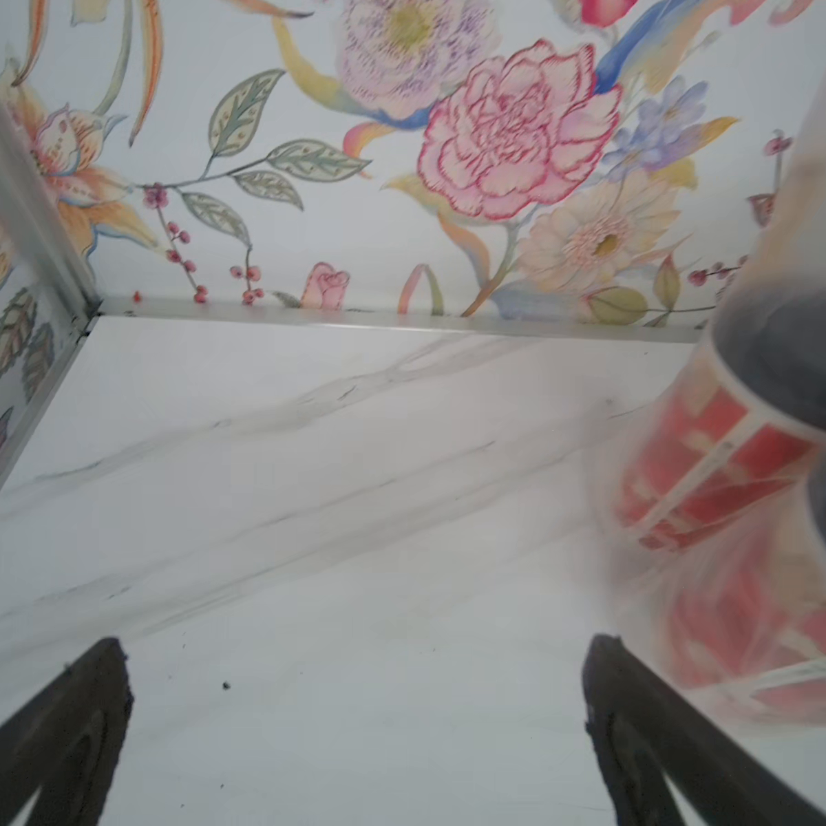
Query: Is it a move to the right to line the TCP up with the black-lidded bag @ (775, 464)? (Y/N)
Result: Y
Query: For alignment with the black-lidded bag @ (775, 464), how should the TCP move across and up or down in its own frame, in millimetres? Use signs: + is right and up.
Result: [201, -37]
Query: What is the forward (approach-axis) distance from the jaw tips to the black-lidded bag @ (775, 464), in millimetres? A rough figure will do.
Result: 123
